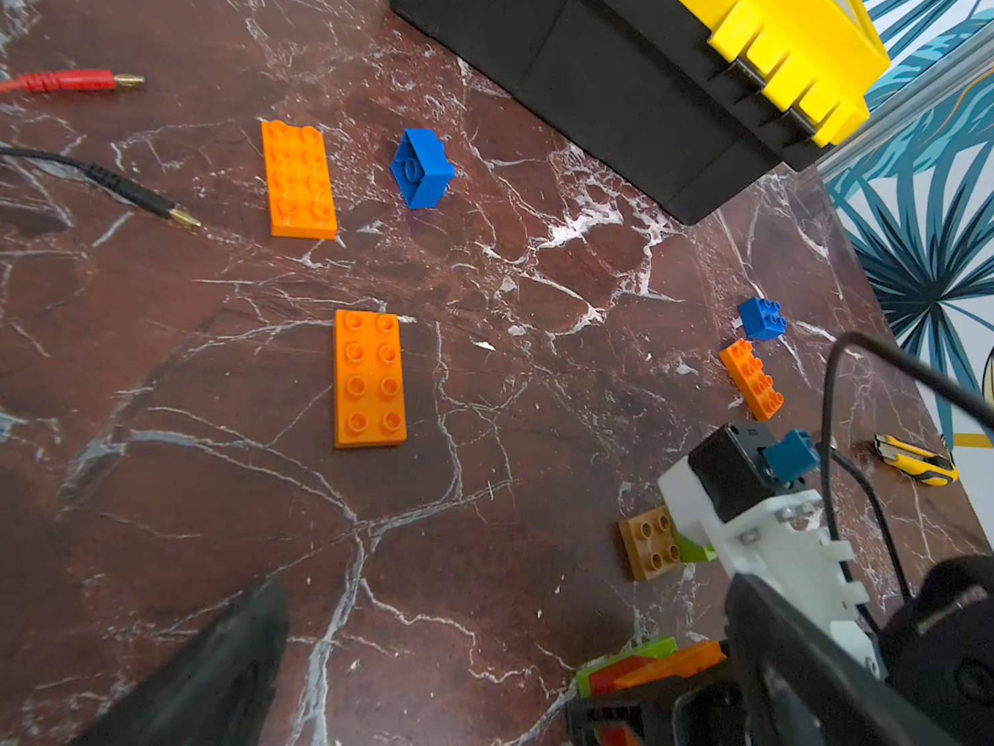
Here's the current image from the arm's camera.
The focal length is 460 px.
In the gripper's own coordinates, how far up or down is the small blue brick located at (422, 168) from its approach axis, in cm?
5.1 cm up

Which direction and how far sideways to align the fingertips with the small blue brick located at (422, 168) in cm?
4.8 cm left

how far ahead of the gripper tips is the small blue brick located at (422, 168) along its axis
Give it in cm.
21.8 cm

